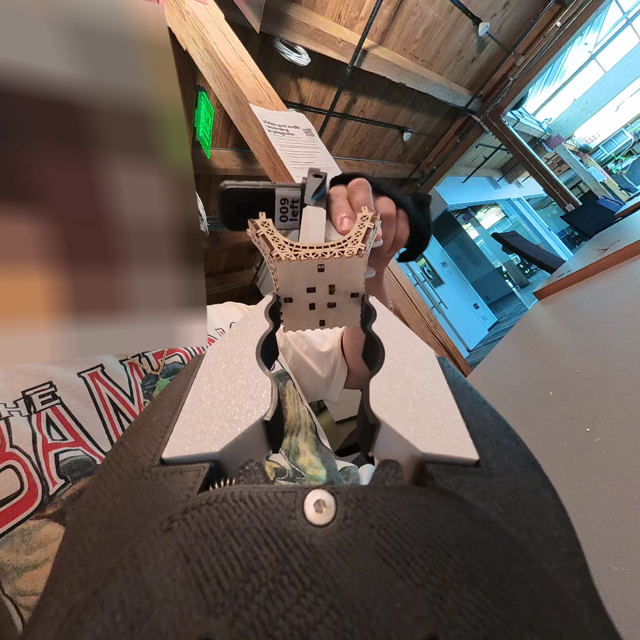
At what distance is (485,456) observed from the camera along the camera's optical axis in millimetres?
62

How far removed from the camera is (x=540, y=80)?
405.7 cm

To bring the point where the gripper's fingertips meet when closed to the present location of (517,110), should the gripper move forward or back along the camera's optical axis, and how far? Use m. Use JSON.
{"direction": "forward", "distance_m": 4.300}

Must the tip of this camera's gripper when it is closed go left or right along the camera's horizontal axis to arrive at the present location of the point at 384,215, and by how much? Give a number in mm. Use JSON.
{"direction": "right", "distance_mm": 52}

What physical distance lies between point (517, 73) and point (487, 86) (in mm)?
388

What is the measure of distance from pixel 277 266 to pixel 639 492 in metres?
0.19

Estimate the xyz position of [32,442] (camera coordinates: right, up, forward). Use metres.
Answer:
(-0.227, -0.097, 0.212)

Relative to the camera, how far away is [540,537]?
0.05m

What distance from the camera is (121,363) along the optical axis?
285 millimetres

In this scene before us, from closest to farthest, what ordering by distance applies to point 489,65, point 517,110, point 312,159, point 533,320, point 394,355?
point 394,355 → point 533,320 → point 312,159 → point 489,65 → point 517,110

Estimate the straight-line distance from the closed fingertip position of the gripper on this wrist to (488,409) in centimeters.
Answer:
10.0

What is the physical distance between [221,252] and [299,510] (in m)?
4.54

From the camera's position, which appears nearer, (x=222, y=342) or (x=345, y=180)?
(x=222, y=342)

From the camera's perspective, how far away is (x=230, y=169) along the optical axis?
2.76 m

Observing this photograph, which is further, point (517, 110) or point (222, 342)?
point (517, 110)

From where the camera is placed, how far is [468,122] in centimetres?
437.5

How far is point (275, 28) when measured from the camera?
76.77 inches

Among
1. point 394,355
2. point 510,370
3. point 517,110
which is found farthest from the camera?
point 517,110

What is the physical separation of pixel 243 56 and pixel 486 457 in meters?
1.77

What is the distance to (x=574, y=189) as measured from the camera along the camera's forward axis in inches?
173.87

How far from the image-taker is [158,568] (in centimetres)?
4.2

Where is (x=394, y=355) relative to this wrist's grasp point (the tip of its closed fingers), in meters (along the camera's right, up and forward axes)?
(0.025, -0.027, -0.062)

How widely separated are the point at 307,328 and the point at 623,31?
695.4 cm

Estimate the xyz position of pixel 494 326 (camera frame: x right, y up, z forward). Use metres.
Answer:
(3.020, -0.113, 4.656)

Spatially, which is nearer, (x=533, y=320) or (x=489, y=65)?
(x=533, y=320)

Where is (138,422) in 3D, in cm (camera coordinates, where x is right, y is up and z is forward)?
(-4.7, -2.6, 6.9)

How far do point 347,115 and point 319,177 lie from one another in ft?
12.74
